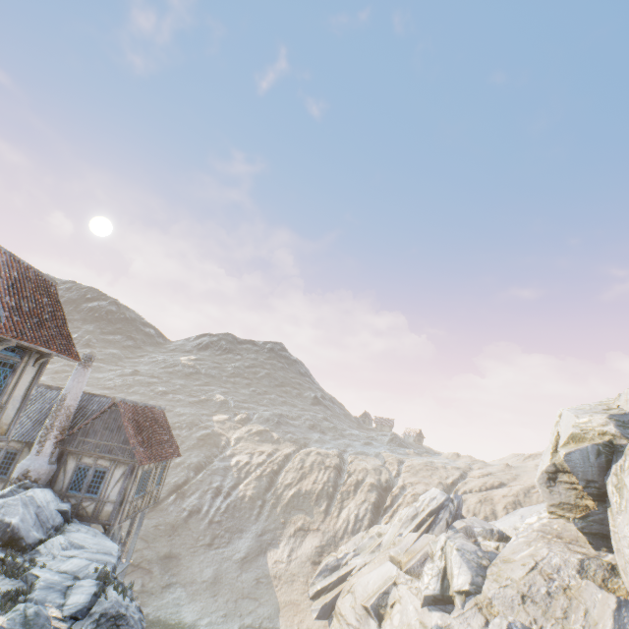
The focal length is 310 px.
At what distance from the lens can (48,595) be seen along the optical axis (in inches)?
361

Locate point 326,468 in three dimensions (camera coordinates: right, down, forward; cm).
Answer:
(202, 2529, 5172)

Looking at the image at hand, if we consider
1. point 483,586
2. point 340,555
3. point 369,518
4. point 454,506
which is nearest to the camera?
point 483,586

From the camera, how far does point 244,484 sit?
147ft

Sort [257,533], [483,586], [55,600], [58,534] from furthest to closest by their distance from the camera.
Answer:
[257,533]
[483,586]
[58,534]
[55,600]

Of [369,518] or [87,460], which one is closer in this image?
[87,460]

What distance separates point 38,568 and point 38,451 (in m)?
7.57

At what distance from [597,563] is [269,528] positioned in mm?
31591

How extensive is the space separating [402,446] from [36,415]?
252 feet

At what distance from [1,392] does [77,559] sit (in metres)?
6.72

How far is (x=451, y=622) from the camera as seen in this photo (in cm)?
2050

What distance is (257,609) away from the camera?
27.3 metres

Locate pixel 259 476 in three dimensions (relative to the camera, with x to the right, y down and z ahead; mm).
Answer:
(-8211, 24338, 47344)

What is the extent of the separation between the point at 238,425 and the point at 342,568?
132 ft

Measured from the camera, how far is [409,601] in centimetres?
2397

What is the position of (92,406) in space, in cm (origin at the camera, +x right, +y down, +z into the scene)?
(-1393, 578, 1977)

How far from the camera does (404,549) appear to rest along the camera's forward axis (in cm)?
2947

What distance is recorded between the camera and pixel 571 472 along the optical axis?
21.5 m

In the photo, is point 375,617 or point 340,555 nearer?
point 375,617

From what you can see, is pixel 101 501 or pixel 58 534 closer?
pixel 58 534

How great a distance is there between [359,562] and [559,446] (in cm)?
2202

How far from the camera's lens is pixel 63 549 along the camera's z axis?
39.3 feet

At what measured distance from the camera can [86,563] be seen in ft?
36.6
